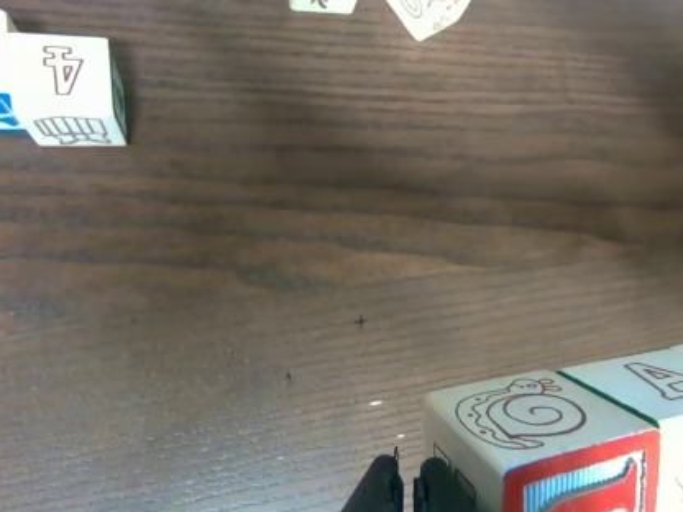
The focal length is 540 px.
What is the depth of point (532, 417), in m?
0.089
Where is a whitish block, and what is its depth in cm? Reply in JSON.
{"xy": [69, 104], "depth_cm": 17.8}
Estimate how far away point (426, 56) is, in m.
0.261
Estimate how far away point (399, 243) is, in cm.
24.2
